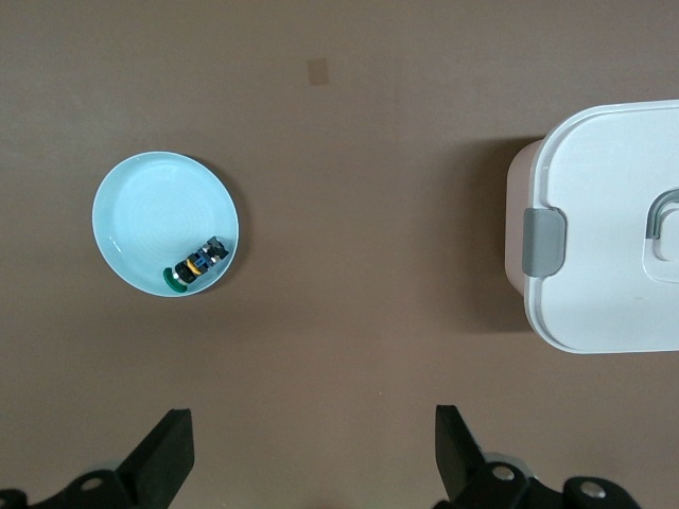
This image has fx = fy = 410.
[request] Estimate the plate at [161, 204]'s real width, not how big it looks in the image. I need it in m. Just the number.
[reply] 0.184
